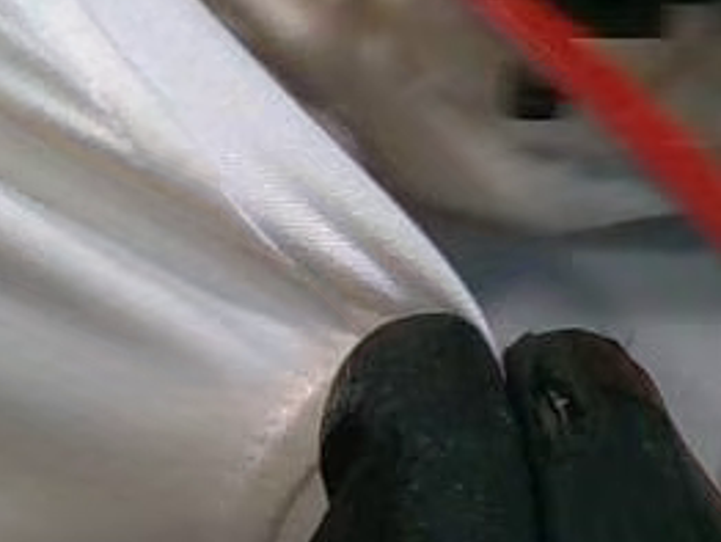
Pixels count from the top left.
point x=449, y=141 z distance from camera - 19.8 cm.
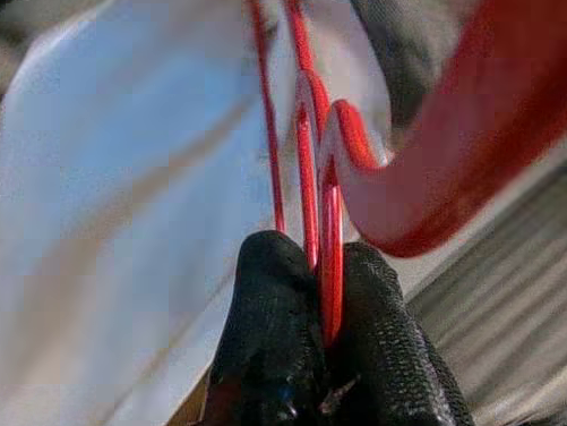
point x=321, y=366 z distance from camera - 6.3 cm.
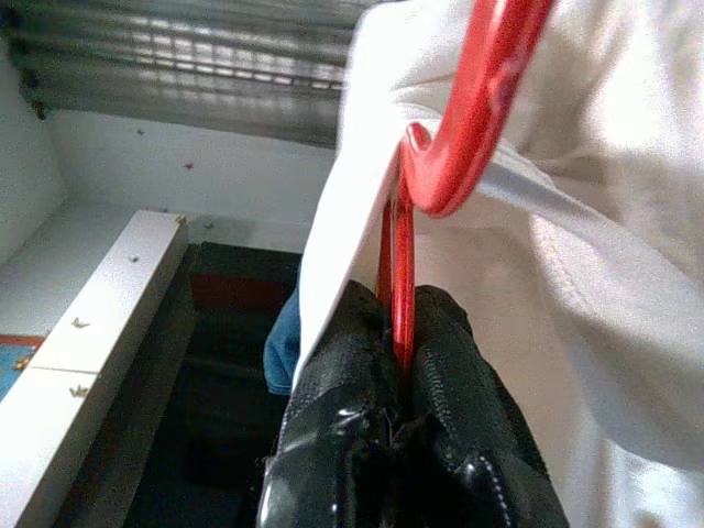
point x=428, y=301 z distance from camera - 7.8 cm.
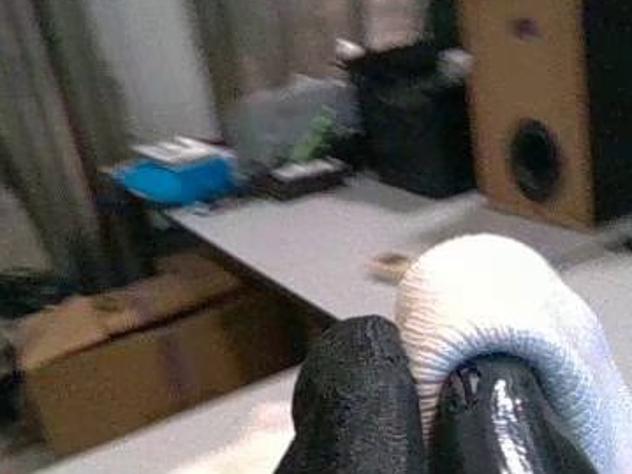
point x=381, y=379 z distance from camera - 7.6 cm.
